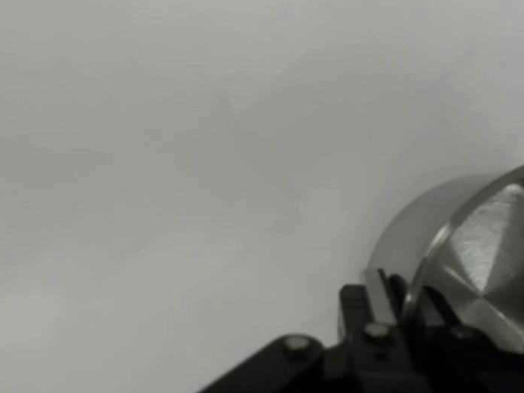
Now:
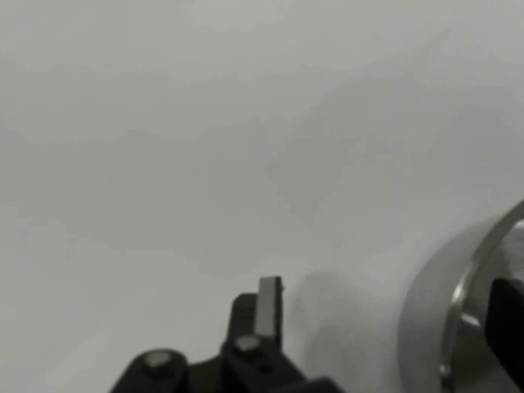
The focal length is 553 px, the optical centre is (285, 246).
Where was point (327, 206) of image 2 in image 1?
[286, 163]
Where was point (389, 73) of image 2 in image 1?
[343, 43]
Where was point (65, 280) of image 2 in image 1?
[42, 227]
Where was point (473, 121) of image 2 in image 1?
[417, 89]
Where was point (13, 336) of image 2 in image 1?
out of view
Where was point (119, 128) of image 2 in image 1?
[93, 86]
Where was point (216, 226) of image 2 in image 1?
[183, 179]
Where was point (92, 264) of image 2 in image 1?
[67, 212]
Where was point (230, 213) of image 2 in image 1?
[197, 168]
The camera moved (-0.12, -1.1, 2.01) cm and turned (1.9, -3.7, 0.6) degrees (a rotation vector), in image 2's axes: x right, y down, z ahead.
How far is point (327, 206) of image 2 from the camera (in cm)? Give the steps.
Match in image 1: (286, 163)
Lens distortion: small
Without the rotation = (286, 163) rotated by (-1.9, 3.7, -0.6) degrees = (321, 181)
Shift in y = 181 − 206 = -25 px
Pixels from centre = 181 − 246 = -65 px
Depth = (focal length × move down − pixels from centre × move ahead) / shift = (553 × (-1.1) − (-65) × 2.01) / (-25) = (-608.3 − (-130.65)) / (-25) = -477.65 / (-25) = 19.1 cm
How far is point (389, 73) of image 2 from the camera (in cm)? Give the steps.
Match in image 1: (343, 43)
Lens distortion: small
Without the rotation = (343, 43) rotated by (-1.9, 3.7, -0.6) degrees = (376, 61)
Shift in x = 376 − 389 = -13 px
Pixels from centre = 376 − 285 = 91 px
Depth = (focal length × move right − pixels from centre × move ahead) / shift = (553 × (-0.12) − 91 × 2.01) / (-13) = (-66.36 − 182.91) / (-13) = -249.27 / (-13) = 19.2 cm
